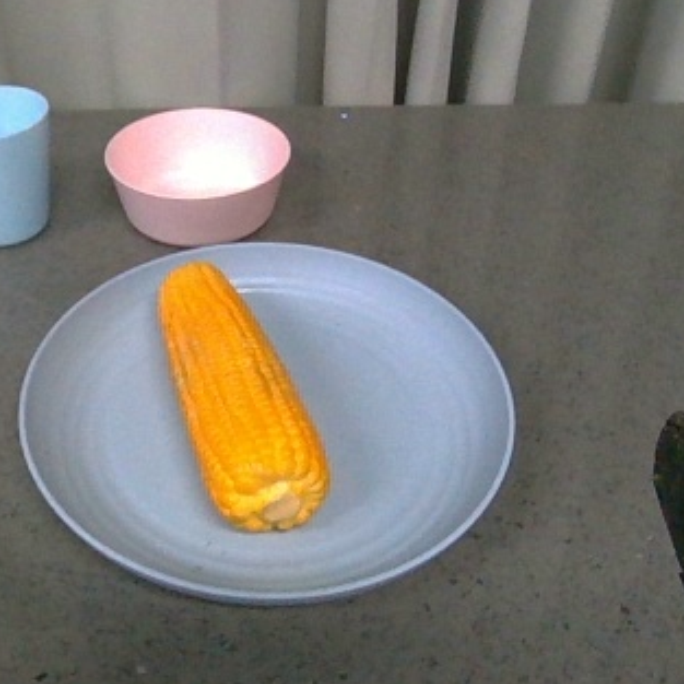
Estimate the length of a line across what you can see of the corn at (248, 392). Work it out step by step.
Physical span ≈ 4.9 cm
Opposite edges: (185, 414), (291, 378)
Apparent span = √((291 - 185)² + (414 - 378)²) = 112 px
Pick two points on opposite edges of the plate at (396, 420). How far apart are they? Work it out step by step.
Physical span ≈ 22.1 cm
Opposite edges: (18, 423), (514, 423)
Apparent span = 514 - 18 = 496 px
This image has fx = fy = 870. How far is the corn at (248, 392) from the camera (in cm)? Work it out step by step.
Distance = focal length · physical span / apparent span = 870 · 4.9 / 112 = 38.1 cm
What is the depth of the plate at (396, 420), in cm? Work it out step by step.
Distance = focal length · physical span / apparent span = 870 · 22.1 / 496 = 38.8 cm
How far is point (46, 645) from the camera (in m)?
0.33
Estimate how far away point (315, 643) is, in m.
0.33
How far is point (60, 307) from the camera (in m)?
0.51
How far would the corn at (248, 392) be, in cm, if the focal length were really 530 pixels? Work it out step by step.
Distance = focal length · physical span / apparent span = 530 · 4.9 / 112 = 23.2 cm
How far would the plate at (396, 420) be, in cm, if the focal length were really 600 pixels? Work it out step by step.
Distance = focal length · physical span / apparent span = 600 · 22.1 / 496 = 26.7 cm
